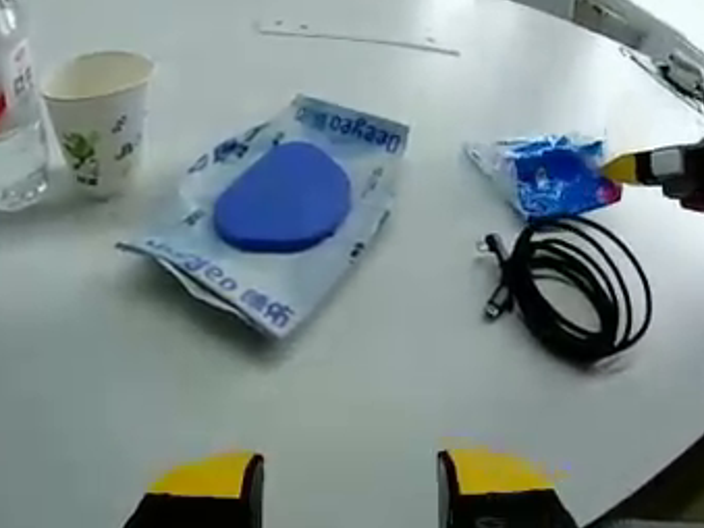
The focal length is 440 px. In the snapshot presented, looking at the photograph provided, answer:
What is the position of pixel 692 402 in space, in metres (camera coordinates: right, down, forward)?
(0.261, 0.106, 0.249)

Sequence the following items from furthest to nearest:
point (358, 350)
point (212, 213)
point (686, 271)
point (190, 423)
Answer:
point (686, 271) > point (212, 213) > point (358, 350) > point (190, 423)

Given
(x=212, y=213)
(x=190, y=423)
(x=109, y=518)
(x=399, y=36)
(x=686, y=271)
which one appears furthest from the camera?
(x=399, y=36)

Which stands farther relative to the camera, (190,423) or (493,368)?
(493,368)

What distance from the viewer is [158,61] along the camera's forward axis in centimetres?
39.2

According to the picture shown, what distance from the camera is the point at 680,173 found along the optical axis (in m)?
0.28

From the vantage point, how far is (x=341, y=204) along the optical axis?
0.28 m

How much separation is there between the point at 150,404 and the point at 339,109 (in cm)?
25.5

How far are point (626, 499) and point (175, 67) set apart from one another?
51.5 cm

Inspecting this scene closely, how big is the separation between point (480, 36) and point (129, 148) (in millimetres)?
665

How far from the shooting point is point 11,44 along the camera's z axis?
161 mm

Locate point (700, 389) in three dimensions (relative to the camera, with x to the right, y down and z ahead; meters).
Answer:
(0.279, 0.100, 0.259)

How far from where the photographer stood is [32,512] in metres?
0.13

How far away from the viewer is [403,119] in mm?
400

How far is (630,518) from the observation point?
181 mm

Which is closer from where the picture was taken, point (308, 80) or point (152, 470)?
point (152, 470)

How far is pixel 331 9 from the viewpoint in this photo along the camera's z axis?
1.970 feet

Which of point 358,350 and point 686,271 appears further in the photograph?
point 686,271

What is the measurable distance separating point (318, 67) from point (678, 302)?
0.43 m

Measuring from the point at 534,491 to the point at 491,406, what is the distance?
0.510 feet

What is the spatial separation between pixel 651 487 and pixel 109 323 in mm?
329

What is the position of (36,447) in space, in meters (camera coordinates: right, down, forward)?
(-0.145, 0.084, 0.150)

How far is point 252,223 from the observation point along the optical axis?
0.832 ft
